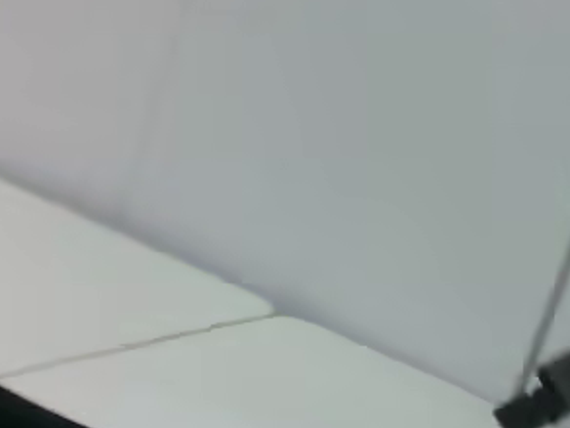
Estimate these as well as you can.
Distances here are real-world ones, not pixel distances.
* **dist point (500, 329) to point (494, 118):** 160 mm.
* **measured depth of point (2, 182):** 1056 mm.
* **point (22, 278) depth from viewpoint:** 812 mm.
* **point (494, 260) camera depth:** 894 mm.
* **distance from point (494, 260) to point (459, 129):** 103 mm.
* **point (2, 182) to point (22, 278) straight line:** 262 mm.
